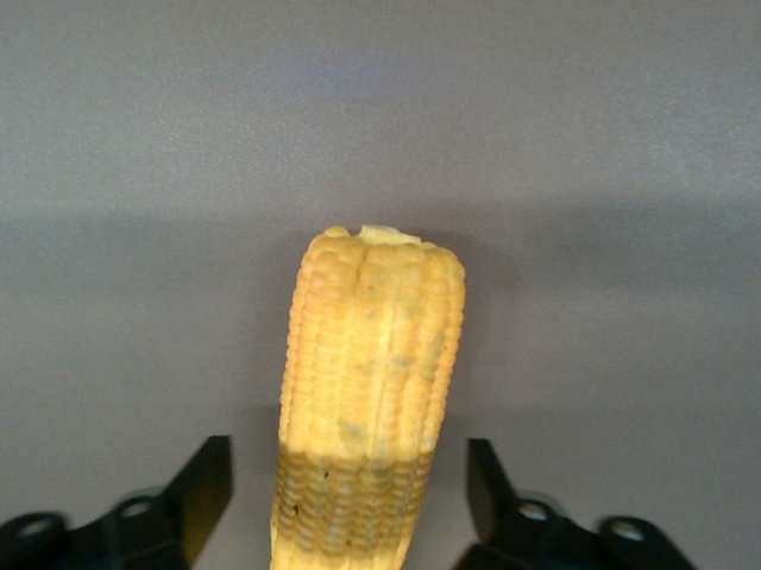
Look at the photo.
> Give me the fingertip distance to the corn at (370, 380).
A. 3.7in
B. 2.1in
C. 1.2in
B
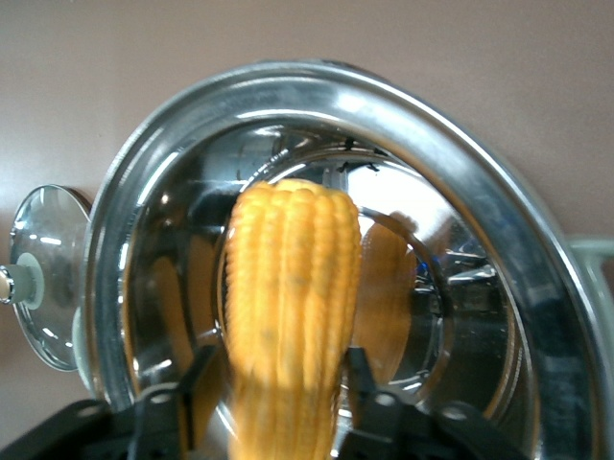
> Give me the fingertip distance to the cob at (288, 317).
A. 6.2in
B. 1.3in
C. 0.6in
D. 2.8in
B
